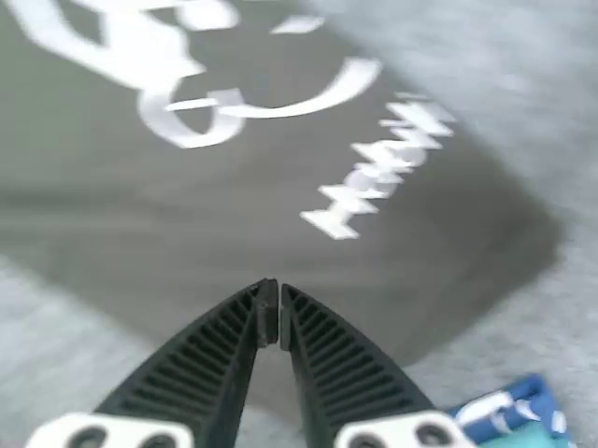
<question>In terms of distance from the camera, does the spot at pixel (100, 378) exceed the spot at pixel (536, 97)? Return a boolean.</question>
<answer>True</answer>
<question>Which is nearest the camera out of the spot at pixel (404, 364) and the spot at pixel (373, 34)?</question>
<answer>spot at pixel (373, 34)</answer>
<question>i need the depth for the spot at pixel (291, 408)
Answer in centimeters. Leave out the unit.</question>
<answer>22.6</answer>
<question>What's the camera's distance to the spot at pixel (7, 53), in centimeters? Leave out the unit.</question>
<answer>15.3</answer>
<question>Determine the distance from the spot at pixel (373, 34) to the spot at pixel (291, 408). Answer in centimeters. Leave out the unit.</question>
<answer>18.6</answer>
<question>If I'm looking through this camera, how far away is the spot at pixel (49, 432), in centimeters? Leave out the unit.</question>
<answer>6.9</answer>
